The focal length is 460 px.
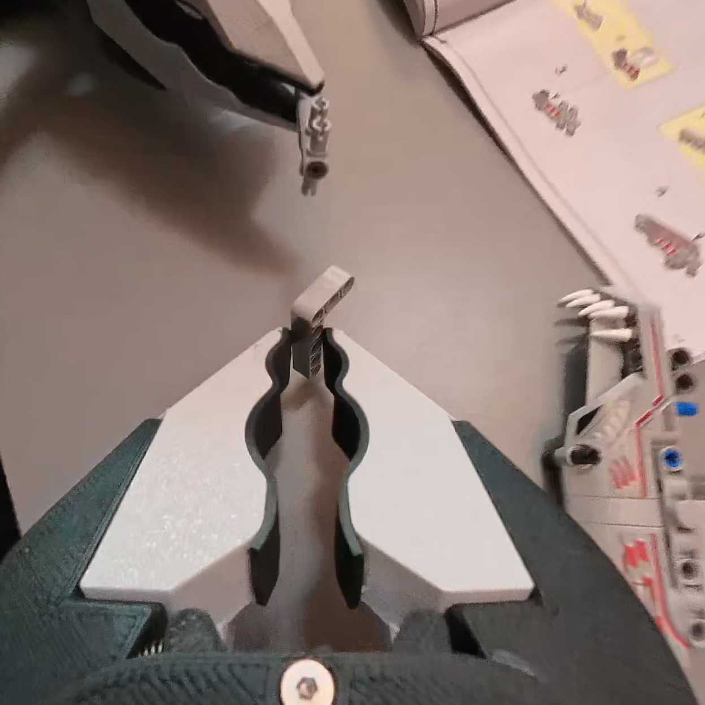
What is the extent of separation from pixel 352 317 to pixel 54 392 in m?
0.127

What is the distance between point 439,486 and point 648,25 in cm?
26.5

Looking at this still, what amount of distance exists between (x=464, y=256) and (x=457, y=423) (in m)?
0.118

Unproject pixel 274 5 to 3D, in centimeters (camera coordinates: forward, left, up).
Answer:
(12.8, 2.3, 9.5)

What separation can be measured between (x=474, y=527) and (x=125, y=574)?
5.3cm

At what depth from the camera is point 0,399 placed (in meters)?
0.174

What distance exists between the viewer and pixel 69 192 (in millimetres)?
211

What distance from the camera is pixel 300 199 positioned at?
0.685ft

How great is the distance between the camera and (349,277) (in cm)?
15.5

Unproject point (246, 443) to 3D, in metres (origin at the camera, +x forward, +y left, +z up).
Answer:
(0.085, 0.021, -0.018)

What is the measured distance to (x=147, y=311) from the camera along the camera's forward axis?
18.9cm

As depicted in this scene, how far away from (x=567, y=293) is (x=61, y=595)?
0.192m

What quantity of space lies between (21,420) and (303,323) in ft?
0.416

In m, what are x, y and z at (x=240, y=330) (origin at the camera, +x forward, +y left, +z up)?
(0.186, 0.048, 0.009)

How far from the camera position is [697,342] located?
18.2cm

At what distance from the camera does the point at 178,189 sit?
211mm

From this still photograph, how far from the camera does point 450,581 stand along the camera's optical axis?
0.213 feet

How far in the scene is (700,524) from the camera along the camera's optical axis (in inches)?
5.62
